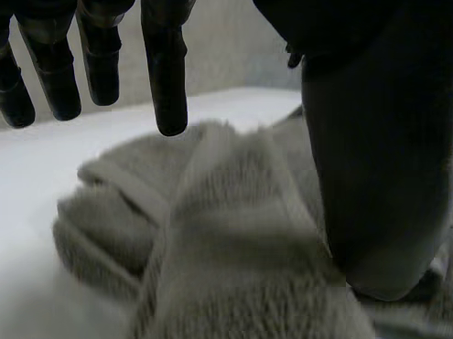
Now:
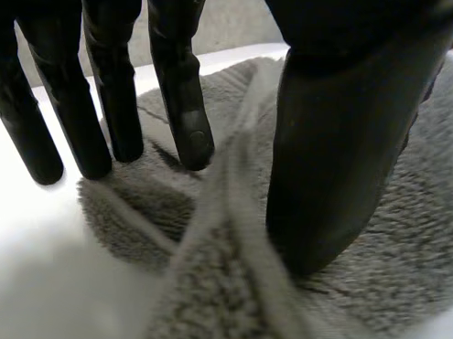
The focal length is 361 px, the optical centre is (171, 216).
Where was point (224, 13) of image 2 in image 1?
[207, 62]
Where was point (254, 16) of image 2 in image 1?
[235, 65]
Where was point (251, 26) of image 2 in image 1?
[232, 73]
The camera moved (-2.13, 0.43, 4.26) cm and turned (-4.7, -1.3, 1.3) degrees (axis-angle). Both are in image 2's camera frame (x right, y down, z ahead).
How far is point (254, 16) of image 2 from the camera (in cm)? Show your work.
Match in image 1: (235, 65)
Lens distortion: small
With the camera's turn undone = (235, 65) rotated by (4.7, 1.3, -1.3) degrees = (242, 27)
Disparity in x = 242 - 254 = -12 px
Pixels from centre = 242 - 171 = 71 px
Depth = (focal length × move right - pixels from centre × move ahead) / disparity = (361 × (-2.13) - 71 × 4.26) / (-12) = (-768.93 - 302.46) / (-12) = -1071.39 / (-12) = 89.3 cm
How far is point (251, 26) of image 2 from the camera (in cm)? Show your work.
Match in image 1: (232, 73)
Lens distortion: small
With the camera's turn undone = (232, 73) rotated by (4.7, 1.3, -1.3) degrees = (239, 35)
Disparity in x = 239 - 251 = -12 px
Pixels from centre = 239 - 171 = 68 px
Depth = (focal length × move right - pixels from centre × move ahead) / disparity = (361 × (-2.13) - 68 × 4.26) / (-12) = (-768.93 - 289.68) / (-12) = -1058.61 / (-12) = 88.2 cm
